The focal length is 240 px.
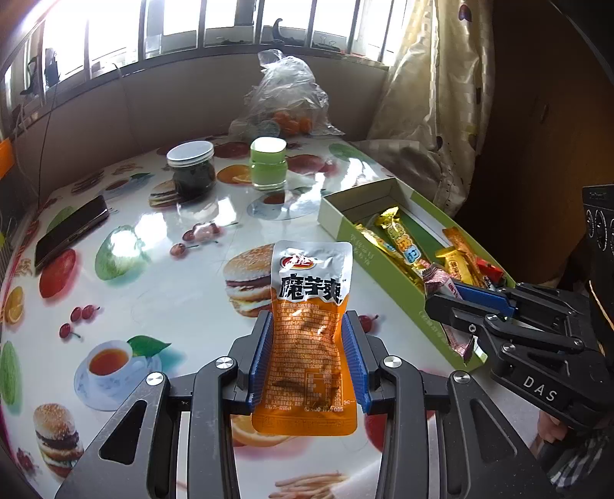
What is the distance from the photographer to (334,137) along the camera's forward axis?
0.499 meters

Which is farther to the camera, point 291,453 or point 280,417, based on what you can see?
point 291,453

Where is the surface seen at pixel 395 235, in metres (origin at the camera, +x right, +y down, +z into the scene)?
(0.105, -0.026, 0.259)

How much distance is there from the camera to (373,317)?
21.0 centimetres

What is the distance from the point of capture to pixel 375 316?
211 millimetres

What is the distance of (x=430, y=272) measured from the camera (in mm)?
143

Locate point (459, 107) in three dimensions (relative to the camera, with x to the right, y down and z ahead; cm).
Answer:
(44.8, -43.6, 46.8)

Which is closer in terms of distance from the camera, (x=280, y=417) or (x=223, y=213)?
(x=280, y=417)

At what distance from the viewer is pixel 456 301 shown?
0.121m

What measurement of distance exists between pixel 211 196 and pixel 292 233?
13.4 cm

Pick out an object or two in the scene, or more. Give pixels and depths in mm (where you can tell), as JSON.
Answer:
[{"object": "green jar", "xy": [268, 163], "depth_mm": 294}, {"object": "phone", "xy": [71, 230]}, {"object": "fruit-print table", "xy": [161, 276], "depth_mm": 210}, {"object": "green box", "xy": [375, 265], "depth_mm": 228}, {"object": "candy", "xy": [441, 282], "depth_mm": 135}, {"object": "white lid", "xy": [190, 152], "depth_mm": 275}]

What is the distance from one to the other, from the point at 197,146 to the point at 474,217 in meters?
0.970

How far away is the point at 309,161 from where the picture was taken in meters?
0.401

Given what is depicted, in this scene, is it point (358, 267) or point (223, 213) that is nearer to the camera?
point (358, 267)

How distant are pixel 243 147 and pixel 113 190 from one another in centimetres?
26.6

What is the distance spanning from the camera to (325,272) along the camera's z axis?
14.7cm

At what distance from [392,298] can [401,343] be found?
4.9 cm

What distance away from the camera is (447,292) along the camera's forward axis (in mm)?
134
